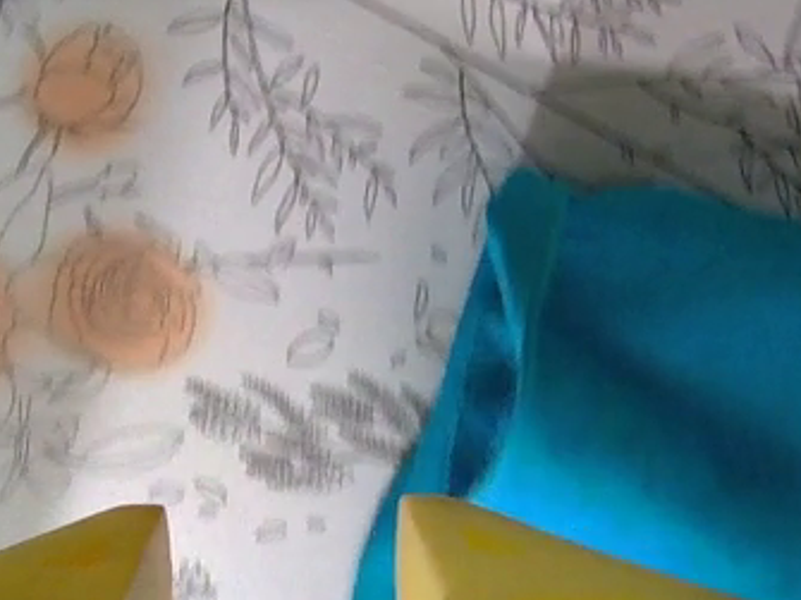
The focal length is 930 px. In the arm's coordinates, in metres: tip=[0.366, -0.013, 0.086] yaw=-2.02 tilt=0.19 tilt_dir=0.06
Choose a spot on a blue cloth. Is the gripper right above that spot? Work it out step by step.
Blue cloth: at (766, 409)
Where the gripper would land: (319, 290)
Gap right in the picture ≈ 0.068 m
Gap up in the picture ≈ -0.009 m
Picture right, in the arm's axes = (cos(yaw), sin(yaw)) = (cos(-2.02), sin(-2.02)) = (-0.434, -0.901)
Picture up, in the arm's axes = (-sin(yaw), cos(yaw)) = (0.901, -0.434)
Move = gap right · picture right + gap up · picture up = 0.068 · (-0.434, -0.901) + (-0.009) · (0.901, -0.434) = (-0.038, -0.057) m
Goal = tip + move = (0.366, -0.013) + (-0.038, -0.057) = (0.328, -0.070) m
Length of the move = √((-0.038)² + (-0.057)²) = 0.069 m
Lined up (within 0.02 m)? 0.069 ≥ 0.02, so no
